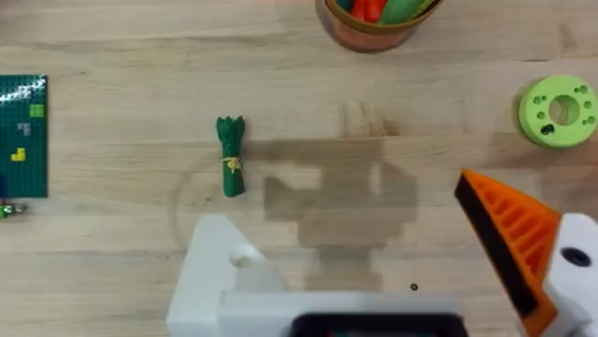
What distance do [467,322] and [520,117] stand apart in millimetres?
268

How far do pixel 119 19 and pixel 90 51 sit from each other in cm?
5.8

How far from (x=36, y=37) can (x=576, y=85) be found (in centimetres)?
69.4

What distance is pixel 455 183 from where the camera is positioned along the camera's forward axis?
0.43 m

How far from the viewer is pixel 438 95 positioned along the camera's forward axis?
439 millimetres

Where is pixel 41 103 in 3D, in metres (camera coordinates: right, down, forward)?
(-0.337, -0.091, 0.450)

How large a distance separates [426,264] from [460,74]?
9.76 inches

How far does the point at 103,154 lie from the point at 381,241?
0.38 m

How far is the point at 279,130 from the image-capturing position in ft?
1.45

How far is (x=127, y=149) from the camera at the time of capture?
1.468ft

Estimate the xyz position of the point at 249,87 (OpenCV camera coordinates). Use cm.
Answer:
(-6.2, -11.1, 44.5)

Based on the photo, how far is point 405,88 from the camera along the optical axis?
1.444ft

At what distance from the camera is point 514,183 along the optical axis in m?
0.43

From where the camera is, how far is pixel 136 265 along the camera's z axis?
0.45 meters

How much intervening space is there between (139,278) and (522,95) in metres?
0.55

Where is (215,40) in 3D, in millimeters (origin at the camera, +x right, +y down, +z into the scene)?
(-107, -173, 448)

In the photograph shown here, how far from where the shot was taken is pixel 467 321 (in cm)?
43.4

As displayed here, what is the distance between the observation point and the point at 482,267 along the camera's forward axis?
43.4cm
